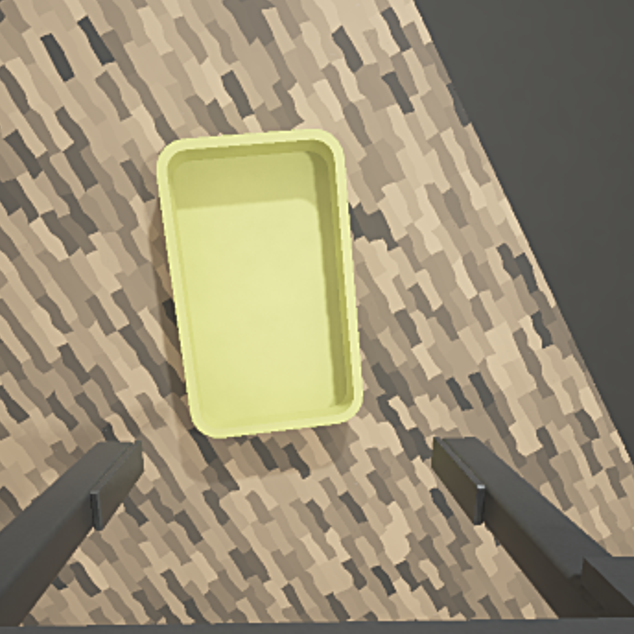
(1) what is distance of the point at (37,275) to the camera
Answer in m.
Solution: About 0.362 m.
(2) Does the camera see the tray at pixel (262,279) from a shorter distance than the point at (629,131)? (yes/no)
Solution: Yes.
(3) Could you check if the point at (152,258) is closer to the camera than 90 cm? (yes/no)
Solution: Yes.
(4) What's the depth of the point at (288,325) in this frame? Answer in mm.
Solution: About 389 mm.
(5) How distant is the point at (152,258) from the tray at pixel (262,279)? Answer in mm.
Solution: About 90 mm.
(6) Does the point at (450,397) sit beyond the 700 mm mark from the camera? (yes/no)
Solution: No.
